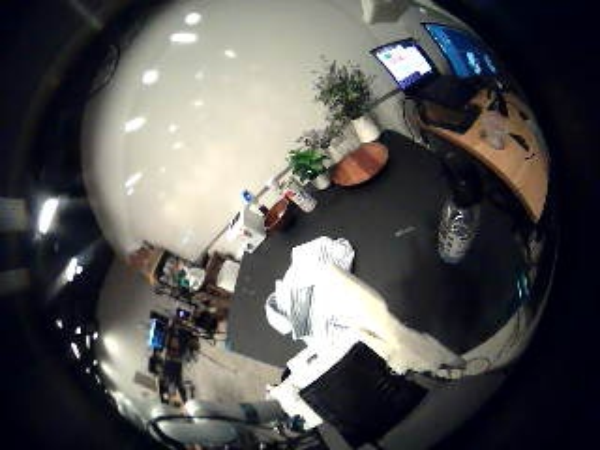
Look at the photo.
Is the distance from the camera to the spot at (212, 220) greater than the distance to the spot at (312, 165)? True or false?
=> True
how far away is the spot at (390, 300) from the spot at (212, 220)
=> Roughly 1.392 m
How much is the distance from the spot at (257, 315) to the spot at (407, 134)?
=> Roughly 1.227 m
Which of these is closer to the viewer: the spot at (390, 300) or the spot at (257, 315)?
=> The spot at (390, 300)
Which one is closer up, the spot at (405, 276) or the spot at (407, 134)?
=> The spot at (405, 276)
Where along the depth axis is the spot at (306, 329), counting from the camera?
=> Roughly 0.337 m
